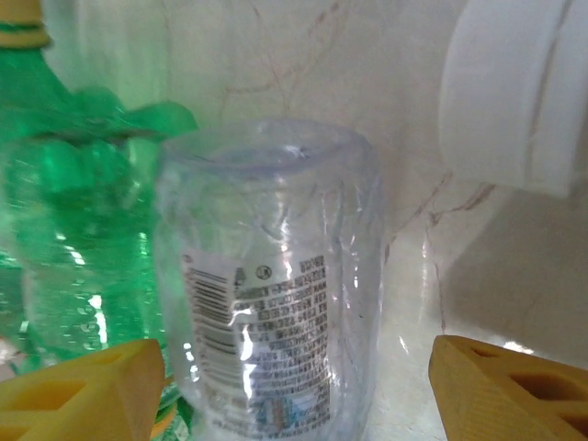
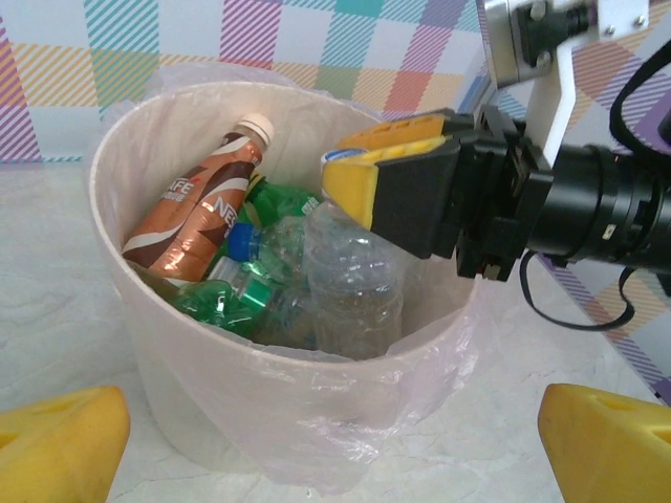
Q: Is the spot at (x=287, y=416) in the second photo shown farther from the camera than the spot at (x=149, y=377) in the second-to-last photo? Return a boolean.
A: True
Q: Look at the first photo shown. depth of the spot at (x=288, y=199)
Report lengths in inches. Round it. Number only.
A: 3
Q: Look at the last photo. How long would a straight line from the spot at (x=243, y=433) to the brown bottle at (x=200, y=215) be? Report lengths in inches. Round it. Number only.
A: 6
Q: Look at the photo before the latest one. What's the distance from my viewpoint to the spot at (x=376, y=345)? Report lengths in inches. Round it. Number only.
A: 4
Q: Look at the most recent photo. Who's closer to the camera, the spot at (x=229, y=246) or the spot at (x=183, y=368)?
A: spot at (x=183, y=368)
